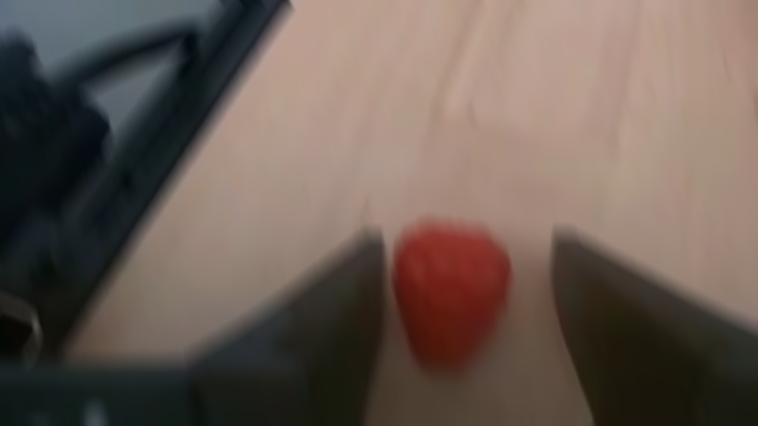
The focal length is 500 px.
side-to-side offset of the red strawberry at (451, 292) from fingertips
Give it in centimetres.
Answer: Left 0.7 centimetres.
